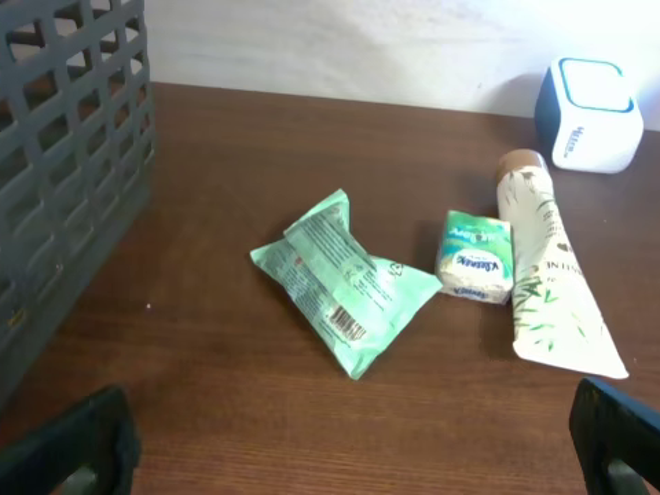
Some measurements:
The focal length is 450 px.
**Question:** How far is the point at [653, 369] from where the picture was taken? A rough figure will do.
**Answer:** around 28 centimeters

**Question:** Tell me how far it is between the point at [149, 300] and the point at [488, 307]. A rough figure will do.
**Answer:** around 24 centimeters

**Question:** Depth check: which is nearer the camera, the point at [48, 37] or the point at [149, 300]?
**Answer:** the point at [48, 37]

